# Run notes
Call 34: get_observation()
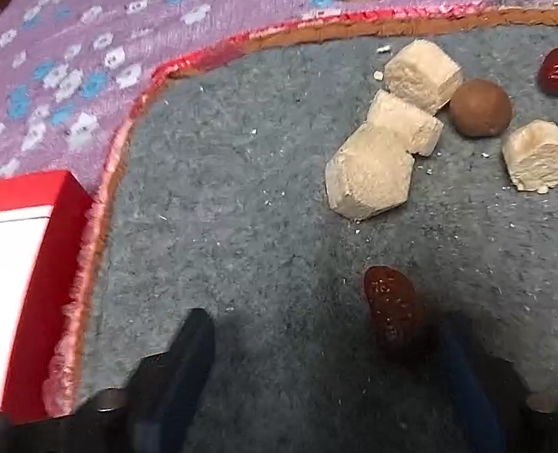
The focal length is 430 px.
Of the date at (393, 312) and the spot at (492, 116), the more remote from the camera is the spot at (492, 116).
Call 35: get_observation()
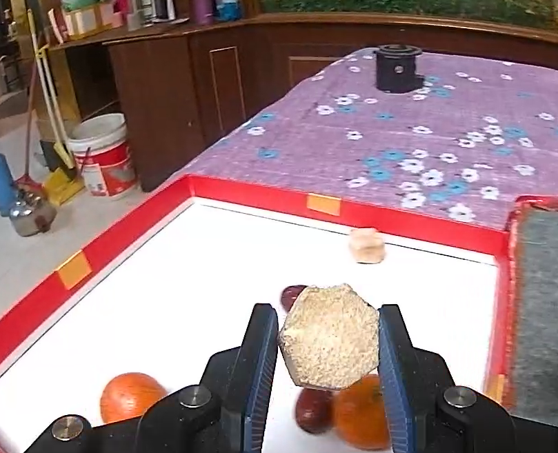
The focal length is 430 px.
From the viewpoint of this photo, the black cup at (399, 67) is 55.0 cm away.
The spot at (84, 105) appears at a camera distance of 197.8 cm.
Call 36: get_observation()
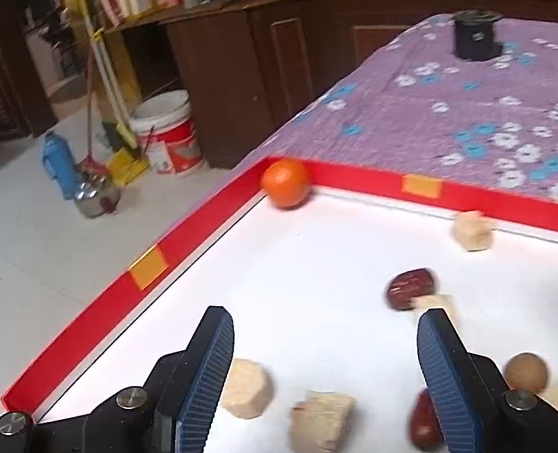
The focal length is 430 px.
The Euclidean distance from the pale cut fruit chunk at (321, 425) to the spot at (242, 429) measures 5.0 cm.
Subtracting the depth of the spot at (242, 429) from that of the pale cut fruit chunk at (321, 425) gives -3.4 cm.
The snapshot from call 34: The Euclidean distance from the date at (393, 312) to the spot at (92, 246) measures 12.1 cm.
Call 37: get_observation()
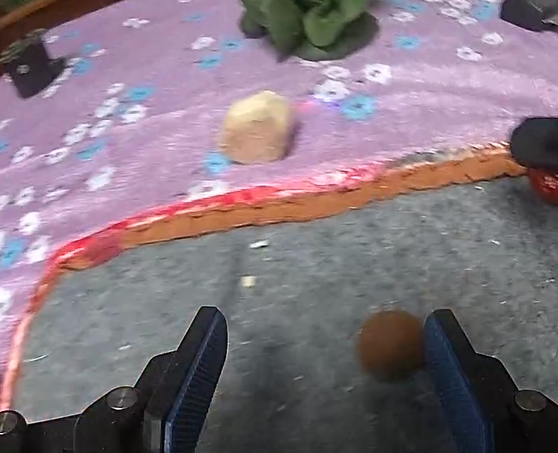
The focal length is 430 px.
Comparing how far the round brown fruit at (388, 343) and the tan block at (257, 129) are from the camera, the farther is the tan block.
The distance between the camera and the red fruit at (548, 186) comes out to 13.2 cm.
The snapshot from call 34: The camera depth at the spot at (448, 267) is 13.2 cm.
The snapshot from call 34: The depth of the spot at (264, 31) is 20.8 cm.
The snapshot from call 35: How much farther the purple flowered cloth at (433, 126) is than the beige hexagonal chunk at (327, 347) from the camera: 36.0 cm.
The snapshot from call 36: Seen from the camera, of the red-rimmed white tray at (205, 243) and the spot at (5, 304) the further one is the spot at (5, 304).
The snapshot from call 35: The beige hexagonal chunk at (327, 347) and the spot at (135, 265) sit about 22.5 cm from each other.
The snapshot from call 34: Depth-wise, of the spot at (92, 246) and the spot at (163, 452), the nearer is the spot at (163, 452).
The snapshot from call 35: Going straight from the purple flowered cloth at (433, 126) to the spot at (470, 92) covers 16.0 cm.
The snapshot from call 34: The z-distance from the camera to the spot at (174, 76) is 21.1 cm.
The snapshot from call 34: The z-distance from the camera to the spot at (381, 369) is 12.0 cm.
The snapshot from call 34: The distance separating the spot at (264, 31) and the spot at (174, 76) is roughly 5.3 cm.
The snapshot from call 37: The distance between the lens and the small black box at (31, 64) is 39.9 cm.
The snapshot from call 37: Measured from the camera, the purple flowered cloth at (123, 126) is 30.4 cm away.
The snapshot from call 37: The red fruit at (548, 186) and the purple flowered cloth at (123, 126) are 28.4 cm apart.
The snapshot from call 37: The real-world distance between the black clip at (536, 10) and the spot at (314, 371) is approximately 33.3 cm.
